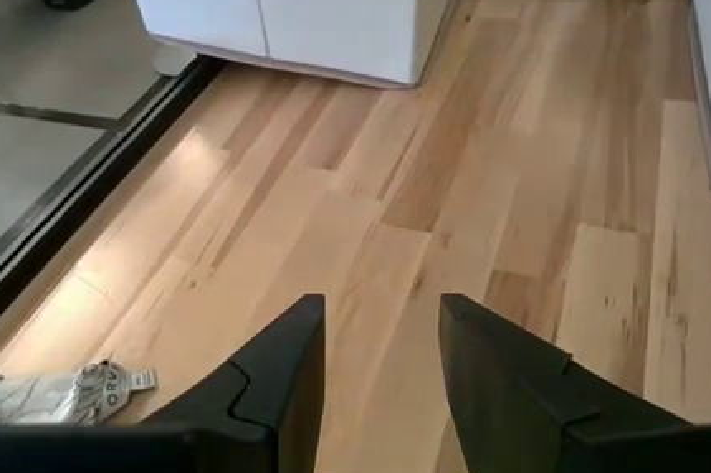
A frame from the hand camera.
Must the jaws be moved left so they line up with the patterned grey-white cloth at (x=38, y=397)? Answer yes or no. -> Yes.
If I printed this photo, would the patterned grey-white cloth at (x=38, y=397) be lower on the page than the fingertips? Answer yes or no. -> Yes.
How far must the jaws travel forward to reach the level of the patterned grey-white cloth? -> 173 mm more.
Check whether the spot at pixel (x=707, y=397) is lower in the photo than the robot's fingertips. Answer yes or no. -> Yes.
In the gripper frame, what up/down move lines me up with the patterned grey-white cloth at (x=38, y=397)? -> It's 153 mm down.
